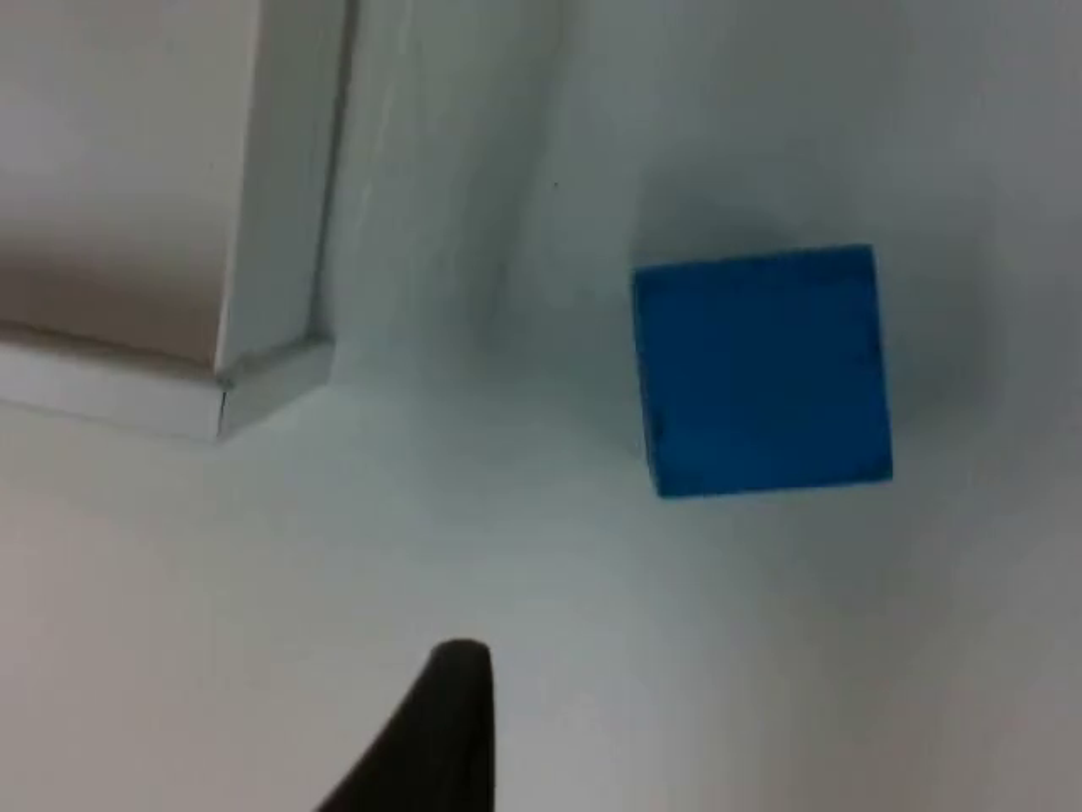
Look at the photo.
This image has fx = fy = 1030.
The photo places the blue block at a depth of 8 inches.
Edge to edge, the blue block spans 2 inches.
